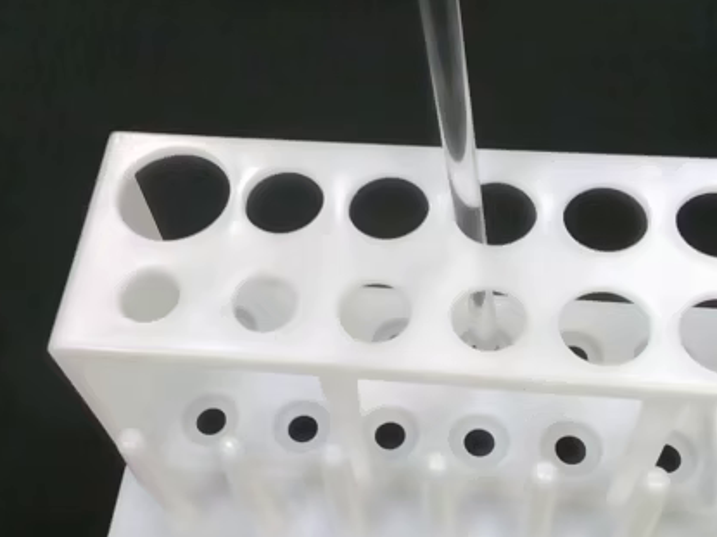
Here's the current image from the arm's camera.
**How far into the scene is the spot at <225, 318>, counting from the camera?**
Around 26.6 centimeters

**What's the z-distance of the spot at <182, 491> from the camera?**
Around 30.9 centimeters

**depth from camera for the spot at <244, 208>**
Around 28.6 centimeters

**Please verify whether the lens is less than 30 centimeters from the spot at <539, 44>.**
No

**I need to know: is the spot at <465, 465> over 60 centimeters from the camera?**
No

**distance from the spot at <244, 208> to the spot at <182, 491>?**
Around 8.8 centimeters

